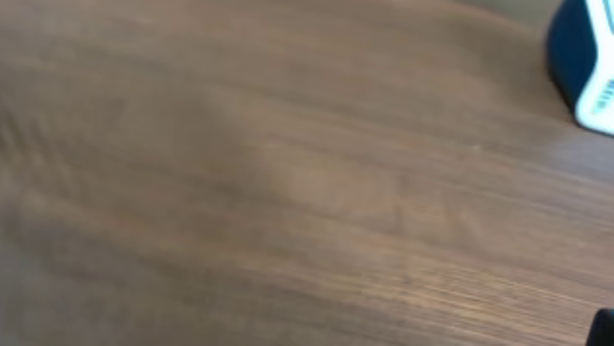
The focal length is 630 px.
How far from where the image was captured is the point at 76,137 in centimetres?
32.1

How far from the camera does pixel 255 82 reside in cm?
40.7

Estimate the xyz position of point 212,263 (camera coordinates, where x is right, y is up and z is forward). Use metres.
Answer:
(-0.043, -0.041, 0.290)

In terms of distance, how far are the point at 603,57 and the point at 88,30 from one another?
0.362 meters

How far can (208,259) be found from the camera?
0.291 m

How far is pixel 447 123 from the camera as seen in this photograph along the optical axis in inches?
17.29

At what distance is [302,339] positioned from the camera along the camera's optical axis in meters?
0.276

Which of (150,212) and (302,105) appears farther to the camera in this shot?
(302,105)

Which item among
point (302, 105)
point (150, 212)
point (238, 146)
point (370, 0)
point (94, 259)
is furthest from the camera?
point (370, 0)

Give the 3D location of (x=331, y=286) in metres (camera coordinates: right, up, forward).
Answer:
(0.011, -0.053, 0.301)

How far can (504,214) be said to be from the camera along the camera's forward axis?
0.382m

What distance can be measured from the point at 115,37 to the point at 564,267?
0.993 feet

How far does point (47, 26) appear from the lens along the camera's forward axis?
0.383 metres

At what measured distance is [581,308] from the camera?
13.53 inches

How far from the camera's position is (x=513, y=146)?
17.46 inches

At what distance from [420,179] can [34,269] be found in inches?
8.77

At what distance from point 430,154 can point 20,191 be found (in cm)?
24.3

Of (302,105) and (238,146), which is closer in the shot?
(238,146)

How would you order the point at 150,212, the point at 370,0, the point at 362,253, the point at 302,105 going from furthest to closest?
the point at 370,0, the point at 302,105, the point at 362,253, the point at 150,212

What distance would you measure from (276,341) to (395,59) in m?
0.277

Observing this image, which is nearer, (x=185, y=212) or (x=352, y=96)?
(x=185, y=212)

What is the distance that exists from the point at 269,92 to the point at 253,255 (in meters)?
0.137

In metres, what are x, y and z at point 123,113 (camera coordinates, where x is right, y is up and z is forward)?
(-0.103, 0.033, 0.345)
